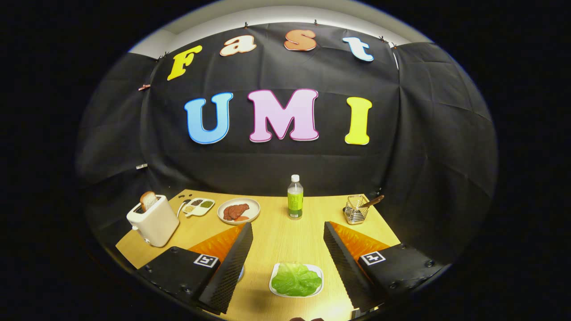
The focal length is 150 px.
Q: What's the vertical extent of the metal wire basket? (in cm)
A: Approximately 8.3 cm.
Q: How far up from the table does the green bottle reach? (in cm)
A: Approximately 21.3 cm.
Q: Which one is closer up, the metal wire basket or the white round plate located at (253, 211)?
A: The metal wire basket.
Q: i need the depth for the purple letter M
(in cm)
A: Approximately 68.9 cm.
